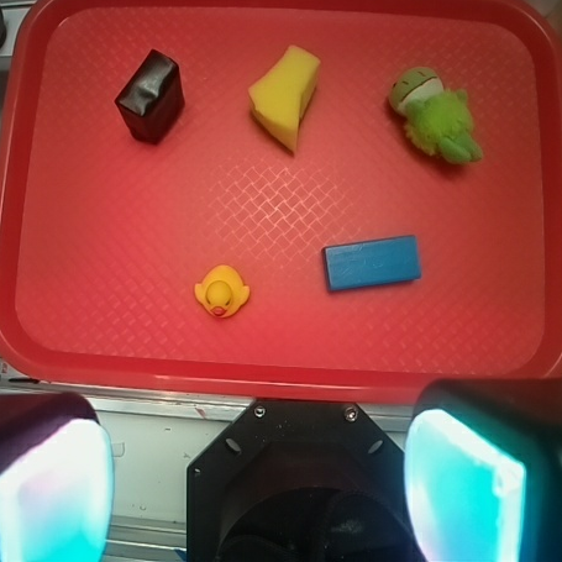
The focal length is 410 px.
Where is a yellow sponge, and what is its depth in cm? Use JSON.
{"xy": [287, 96], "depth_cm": 26.6}
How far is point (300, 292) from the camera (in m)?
0.283
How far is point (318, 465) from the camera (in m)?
0.223
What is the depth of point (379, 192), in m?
0.288
